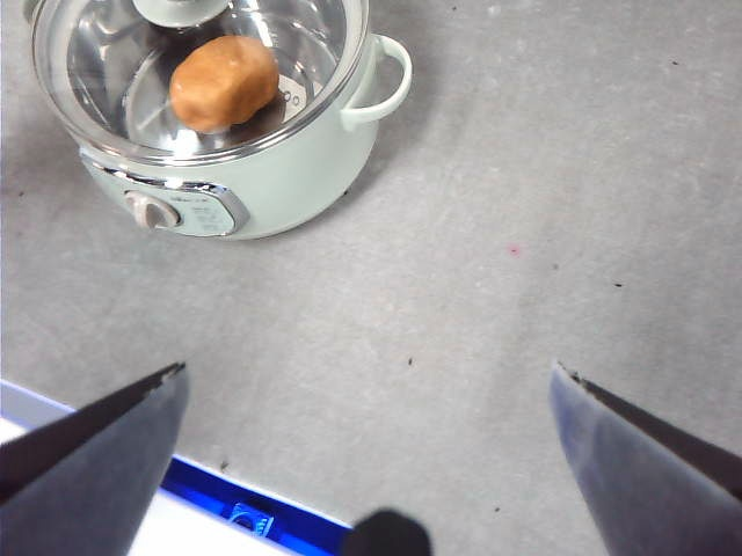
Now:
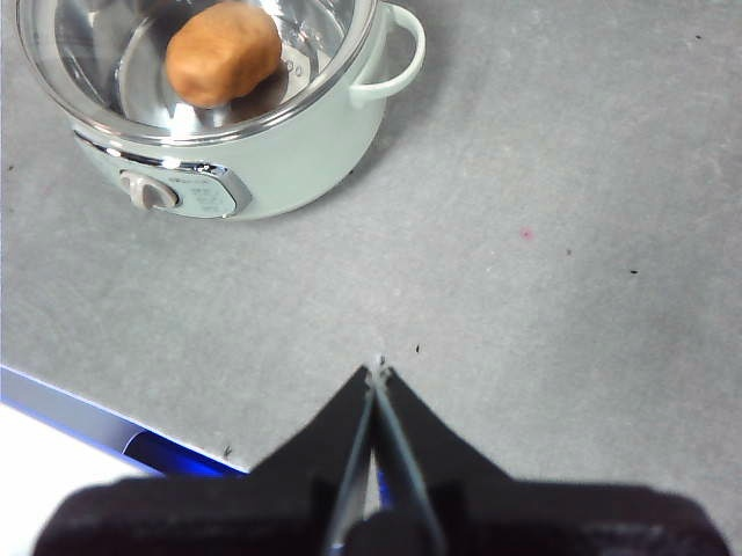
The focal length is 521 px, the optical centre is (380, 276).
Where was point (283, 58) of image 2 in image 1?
[281, 88]
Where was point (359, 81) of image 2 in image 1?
[350, 105]
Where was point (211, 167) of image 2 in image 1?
[211, 186]
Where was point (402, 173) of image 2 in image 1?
[394, 193]
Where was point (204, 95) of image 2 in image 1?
[205, 121]
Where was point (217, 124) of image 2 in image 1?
[217, 146]
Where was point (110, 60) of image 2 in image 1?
[118, 90]
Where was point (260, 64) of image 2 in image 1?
[258, 92]
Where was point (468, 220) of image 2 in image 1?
[458, 238]
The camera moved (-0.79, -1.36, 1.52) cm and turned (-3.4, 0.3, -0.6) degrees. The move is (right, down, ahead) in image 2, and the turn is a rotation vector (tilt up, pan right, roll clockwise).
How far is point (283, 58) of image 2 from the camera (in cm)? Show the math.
Match in image 1: (281, 88)
Lens distortion: small
With the camera's turn undone = (281, 88) rotated by (3.4, -0.3, 0.6) degrees = (278, 51)
Shift in y = 51 - 58 = -7 px, too small to triangulate
Depth ≈ 44.0 cm
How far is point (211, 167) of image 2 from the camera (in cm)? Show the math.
Match in image 1: (211, 186)
Lens distortion: small
With the camera's turn undone = (211, 186) rotated by (3.4, -0.3, 0.6) degrees = (207, 152)
Shift in y = 152 - 167 = -15 px
Pixels from centre = 152 - 276 = -124 px
Depth = (focal length · move down - pixels from centre · move ahead) / shift = (521 · (-1.36) - (-124) · 1.52) / (-15) = (-708.56 - (-188.48)) / (-15) = -520.08 / (-15) = 34.7 cm
